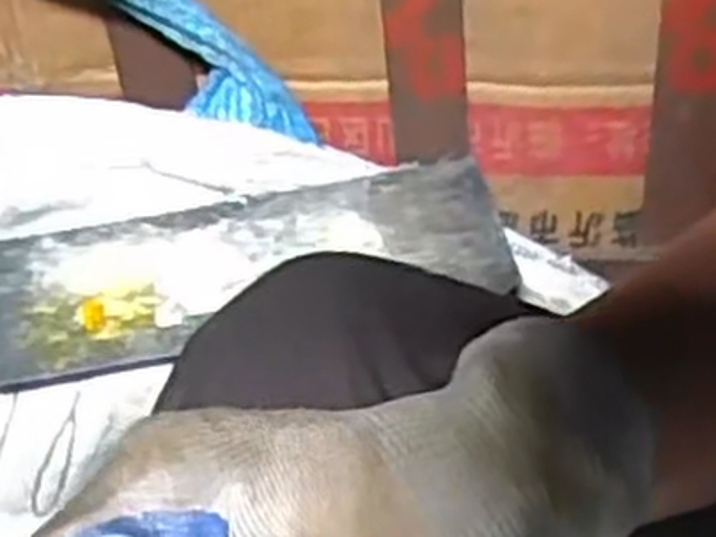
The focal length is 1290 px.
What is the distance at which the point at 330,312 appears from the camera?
465 millimetres

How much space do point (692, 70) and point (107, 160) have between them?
29.0cm

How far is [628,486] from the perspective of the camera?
11.36 inches

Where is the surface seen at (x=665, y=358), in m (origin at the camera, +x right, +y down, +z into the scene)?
(0.073, 0.021, 0.302)

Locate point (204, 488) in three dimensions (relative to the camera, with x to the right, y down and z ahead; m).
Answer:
(-0.031, 0.044, 0.261)

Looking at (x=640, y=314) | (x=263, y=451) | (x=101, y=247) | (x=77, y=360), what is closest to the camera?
(x=263, y=451)

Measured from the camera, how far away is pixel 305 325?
46.8cm

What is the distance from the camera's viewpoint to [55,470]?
0.58 meters

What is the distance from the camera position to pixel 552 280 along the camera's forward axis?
1.914 ft

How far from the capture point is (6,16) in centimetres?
65.4

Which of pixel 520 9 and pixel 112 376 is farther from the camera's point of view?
pixel 520 9

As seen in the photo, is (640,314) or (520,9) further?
(520,9)

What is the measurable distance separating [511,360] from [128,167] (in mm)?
359

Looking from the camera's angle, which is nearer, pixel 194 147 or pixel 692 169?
pixel 194 147

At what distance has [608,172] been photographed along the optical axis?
0.69 meters

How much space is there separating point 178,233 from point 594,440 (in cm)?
34.5

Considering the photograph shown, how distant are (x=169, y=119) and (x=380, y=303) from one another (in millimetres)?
193

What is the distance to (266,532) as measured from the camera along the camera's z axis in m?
0.25

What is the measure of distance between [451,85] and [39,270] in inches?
9.05

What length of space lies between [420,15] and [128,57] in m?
0.15

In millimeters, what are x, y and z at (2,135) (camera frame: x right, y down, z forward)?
(-161, -60, 597)

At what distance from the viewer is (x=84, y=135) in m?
0.60

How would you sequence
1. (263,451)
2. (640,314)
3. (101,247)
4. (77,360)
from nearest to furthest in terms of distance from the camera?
(263,451) < (640,314) < (77,360) < (101,247)
